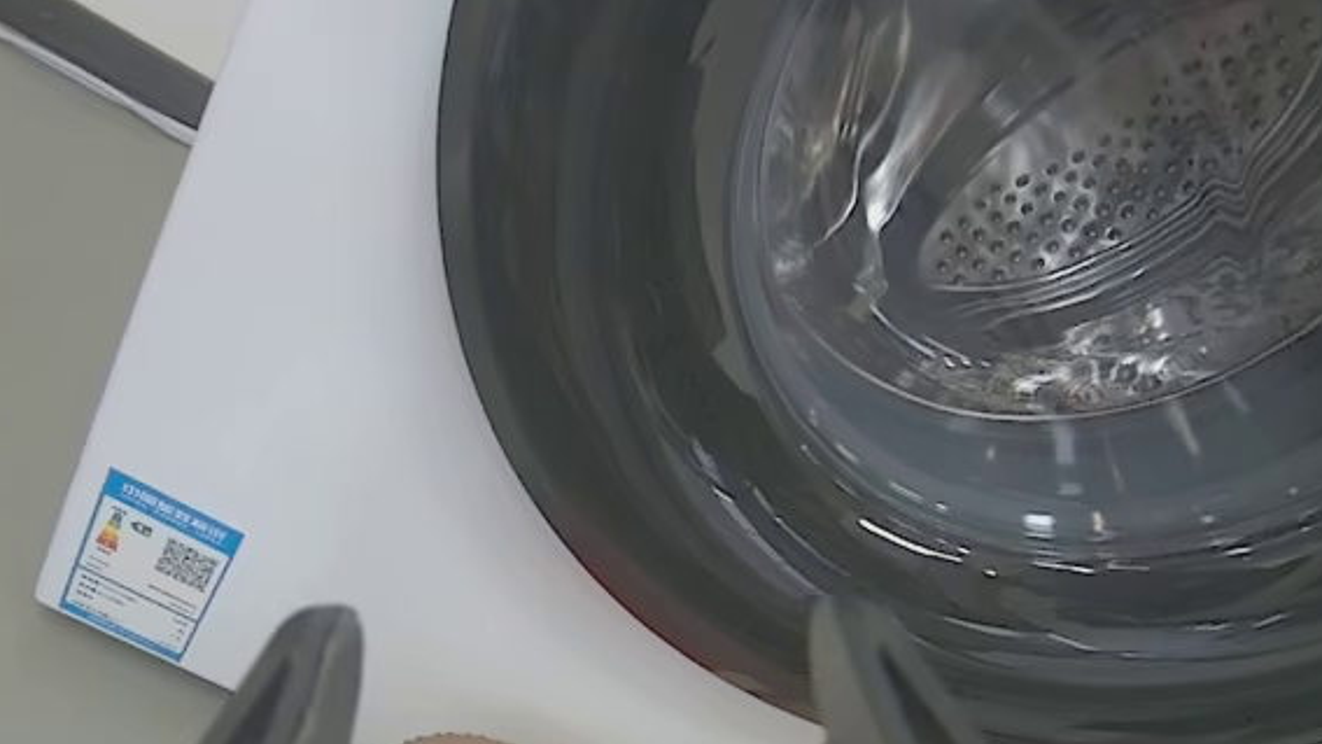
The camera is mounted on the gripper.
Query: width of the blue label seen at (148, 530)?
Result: about 7.2 cm
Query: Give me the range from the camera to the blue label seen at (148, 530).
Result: about 56.2 cm
